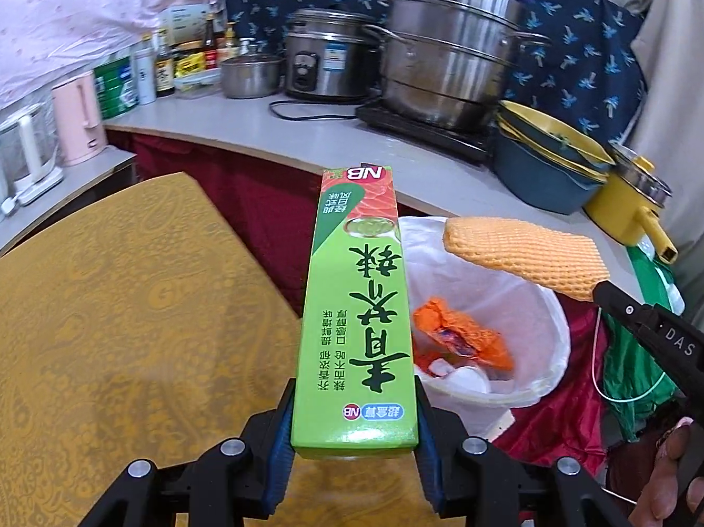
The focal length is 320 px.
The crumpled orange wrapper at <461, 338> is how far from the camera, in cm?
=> 42.2
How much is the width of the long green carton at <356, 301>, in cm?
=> 3.7
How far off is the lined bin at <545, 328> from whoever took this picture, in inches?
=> 13.4
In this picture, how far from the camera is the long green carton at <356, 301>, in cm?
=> 11.5
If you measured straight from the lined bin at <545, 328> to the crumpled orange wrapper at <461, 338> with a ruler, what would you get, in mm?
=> 119
